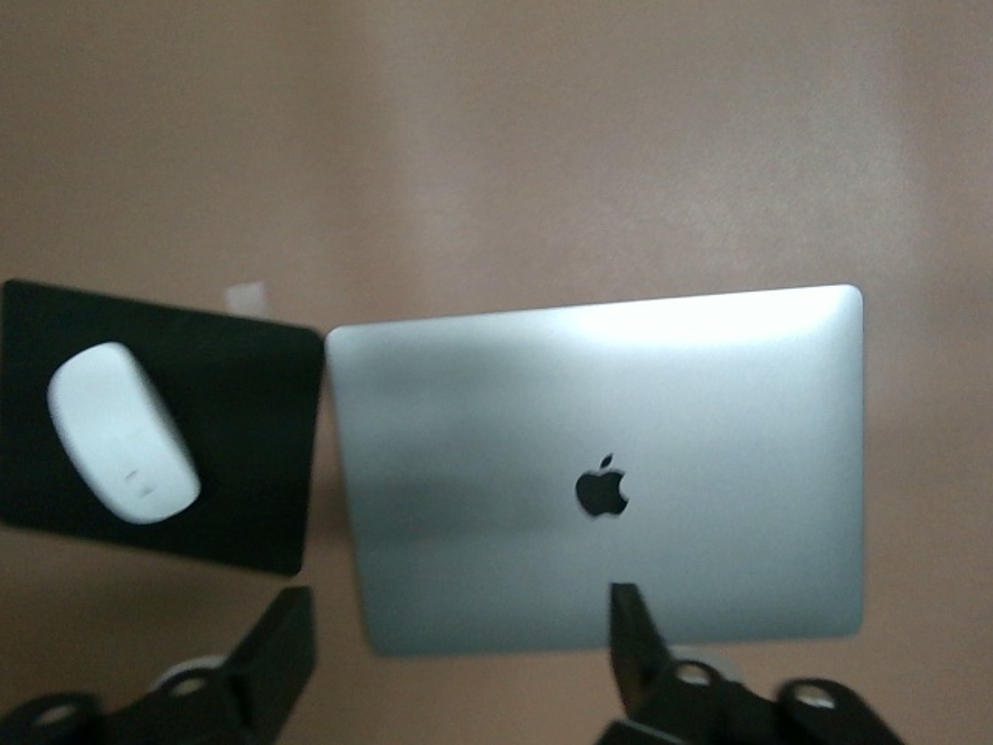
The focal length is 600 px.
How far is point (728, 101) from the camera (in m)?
0.33
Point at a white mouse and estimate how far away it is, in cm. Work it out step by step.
Pixel: (123, 430)
Opposite edges: (73, 356), (165, 518)
Span in pixels = √((165 − 73)² + (518 − 356)²) = 186 px
Physical span ≈ 11.1 cm
Distance from the camera = focal length × physical span ÷ span in pixels = 600 × 11.1 ÷ 186 = 35.8 cm
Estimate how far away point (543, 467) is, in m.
0.36
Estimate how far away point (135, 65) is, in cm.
34.2
